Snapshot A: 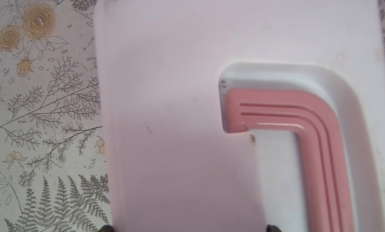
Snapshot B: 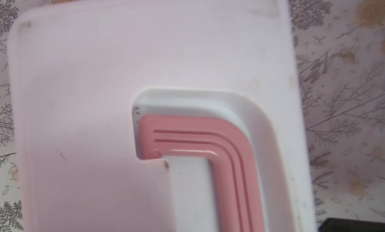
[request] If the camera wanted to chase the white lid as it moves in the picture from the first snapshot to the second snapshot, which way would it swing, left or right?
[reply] left
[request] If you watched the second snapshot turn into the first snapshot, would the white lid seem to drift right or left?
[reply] right
